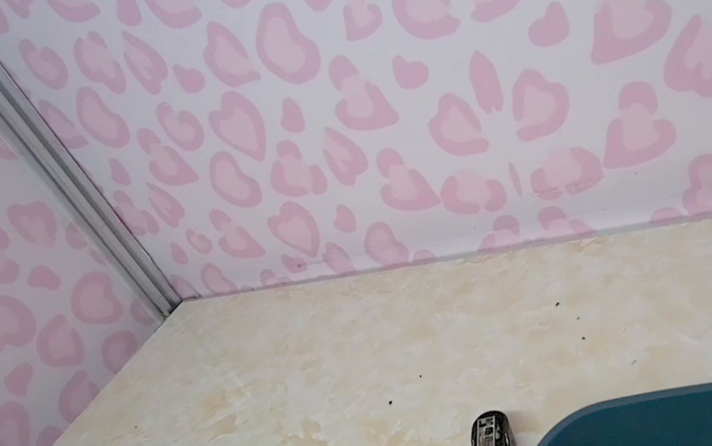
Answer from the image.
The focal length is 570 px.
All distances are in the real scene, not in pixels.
The distance from the spot at pixel (519, 259) to the spot at pixel (313, 102) is 10.8 in.
Measured from the camera, the spot at pixel (313, 102) is 26.3 in away.
Along the camera's viewing axis, the spot at pixel (519, 259) is 22.6 in out.
Ranking the spot at pixel (660, 21) and the spot at pixel (101, 81) by depth, the farther comes out as the spot at pixel (101, 81).
